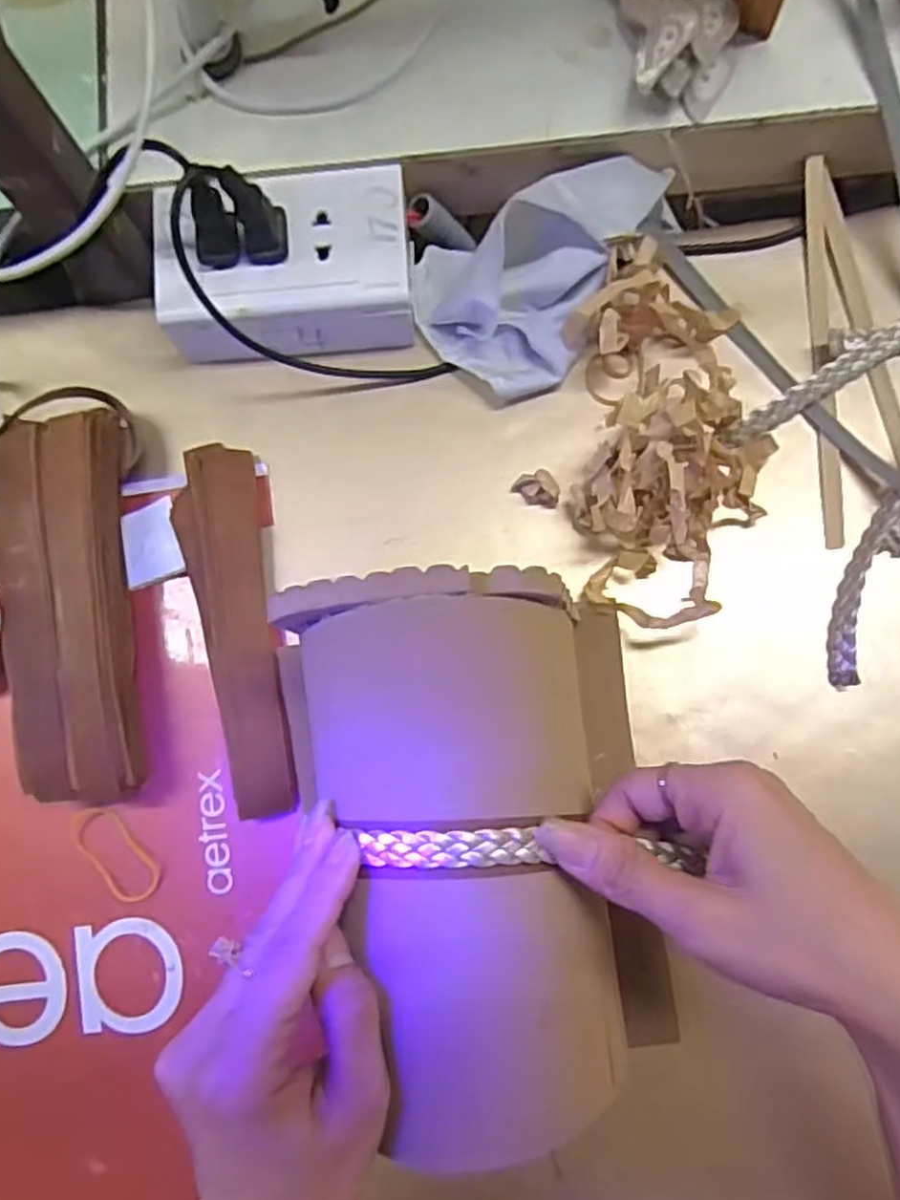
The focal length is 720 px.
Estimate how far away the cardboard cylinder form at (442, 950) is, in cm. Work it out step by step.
Edges: (415, 567), (511, 1167)
Actual size ≈ 23.8 cm
Size in the image = √((511 − 415)² + (1167 − 567)²) = 608 px
Depth = focal length × actual size / size in the image = 720 × 23.8 / 608 = 28.2 cm
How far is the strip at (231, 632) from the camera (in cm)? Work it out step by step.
Edges: (210, 444), (254, 820)
Actual size ≈ 18.7 cm
Size in the image = √((254 − 210)² + (820 − 444)²) = 379 px
Depth = focal length × actual size / size in the image = 720 × 18.7 / 379 = 35.5 cm
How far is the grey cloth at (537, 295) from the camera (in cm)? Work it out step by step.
Edges: (632, 159), (493, 398)
Actual size ≈ 13.2 cm
Size in the image = √((632 − 493)² + (398 − 159)²) = 276 px
Depth = focal length × actual size / size in the image = 720 × 13.2 / 276 = 34.4 cm
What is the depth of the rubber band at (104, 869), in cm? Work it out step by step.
Edges: (82, 810), (149, 899)
Actual size ≈ 5.6 cm
Size in the image = √((149 − 82)² + (899 − 810)²) = 111 px
Depth = focal length × actual size / size in the image = 720 × 5.6 / 111 = 36.3 cm
